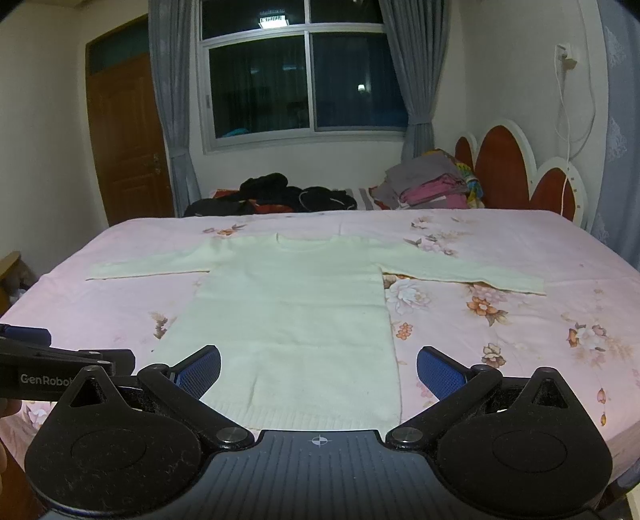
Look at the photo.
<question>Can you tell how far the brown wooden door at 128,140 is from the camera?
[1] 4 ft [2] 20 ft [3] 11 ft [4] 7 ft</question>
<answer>4</answer>
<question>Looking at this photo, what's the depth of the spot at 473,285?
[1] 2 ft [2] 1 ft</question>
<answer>1</answer>
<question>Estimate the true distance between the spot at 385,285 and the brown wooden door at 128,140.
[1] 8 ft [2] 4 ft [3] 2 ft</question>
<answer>1</answer>
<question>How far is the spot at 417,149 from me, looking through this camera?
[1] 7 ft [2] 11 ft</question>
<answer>1</answer>
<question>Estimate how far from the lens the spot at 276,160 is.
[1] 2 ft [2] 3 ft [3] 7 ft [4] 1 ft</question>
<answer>3</answer>
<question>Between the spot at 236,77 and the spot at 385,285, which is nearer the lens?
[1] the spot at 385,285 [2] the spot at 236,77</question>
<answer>1</answer>
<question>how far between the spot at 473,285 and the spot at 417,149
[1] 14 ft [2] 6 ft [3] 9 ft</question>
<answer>2</answer>
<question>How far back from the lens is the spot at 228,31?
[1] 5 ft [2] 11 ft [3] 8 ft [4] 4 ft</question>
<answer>1</answer>
